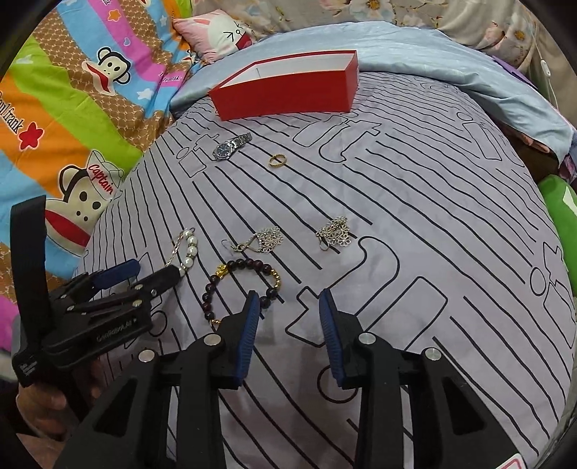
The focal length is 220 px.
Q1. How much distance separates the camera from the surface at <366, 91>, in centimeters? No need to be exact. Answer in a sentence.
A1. The estimated depth of the surface at <366, 91> from the camera is 30 cm.

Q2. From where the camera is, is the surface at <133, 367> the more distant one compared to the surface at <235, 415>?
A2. Nope.

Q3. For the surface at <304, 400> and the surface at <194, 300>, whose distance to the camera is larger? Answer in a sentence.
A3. Given the surface at <304, 400> and the surface at <194, 300>, the farther one from the lens is the surface at <194, 300>.

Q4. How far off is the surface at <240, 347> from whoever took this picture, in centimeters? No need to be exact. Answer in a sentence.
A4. In this image, the depth of the surface at <240, 347> is roughly 8 cm.

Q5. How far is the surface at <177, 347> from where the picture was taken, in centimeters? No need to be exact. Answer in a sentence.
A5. From where the picture was taken, the surface at <177, 347> is about 15 cm away.

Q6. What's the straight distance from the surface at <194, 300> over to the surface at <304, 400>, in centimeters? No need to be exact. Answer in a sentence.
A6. The distance from the surface at <194, 300> to the surface at <304, 400> is 12 cm.

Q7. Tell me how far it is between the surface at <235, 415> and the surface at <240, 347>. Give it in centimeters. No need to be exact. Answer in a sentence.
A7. The segment joining the surface at <235, 415> and the surface at <240, 347> has a length of 9 cm.

